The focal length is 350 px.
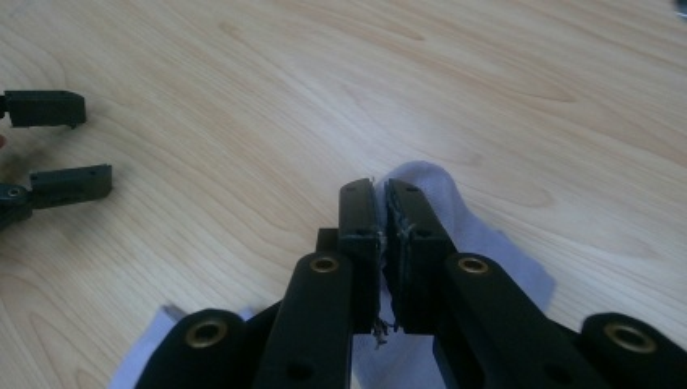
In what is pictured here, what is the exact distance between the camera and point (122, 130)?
0.812ft

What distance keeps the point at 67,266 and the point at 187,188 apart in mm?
87

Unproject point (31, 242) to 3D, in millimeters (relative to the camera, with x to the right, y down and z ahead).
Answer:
(-201, 30, 226)

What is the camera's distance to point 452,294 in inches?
2.62

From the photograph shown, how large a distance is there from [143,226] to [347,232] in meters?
0.187

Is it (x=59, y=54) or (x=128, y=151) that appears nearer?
(x=128, y=151)

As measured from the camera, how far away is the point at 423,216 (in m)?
0.085

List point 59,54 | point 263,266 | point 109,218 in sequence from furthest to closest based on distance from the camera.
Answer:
point 59,54, point 109,218, point 263,266

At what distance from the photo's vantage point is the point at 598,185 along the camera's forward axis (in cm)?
18.5

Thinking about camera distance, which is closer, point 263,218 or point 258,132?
point 263,218

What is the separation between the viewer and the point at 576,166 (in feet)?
0.625

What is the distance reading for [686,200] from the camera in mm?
176

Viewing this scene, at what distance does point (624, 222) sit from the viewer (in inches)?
6.96

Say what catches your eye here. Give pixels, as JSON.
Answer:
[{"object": "soft knitted cloth", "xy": [454, 219]}]

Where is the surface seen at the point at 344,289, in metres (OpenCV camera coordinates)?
(0.000, 0.017, 0.065)

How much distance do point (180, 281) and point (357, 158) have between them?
0.411 ft

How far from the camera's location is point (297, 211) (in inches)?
8.12

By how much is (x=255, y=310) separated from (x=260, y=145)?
0.101m
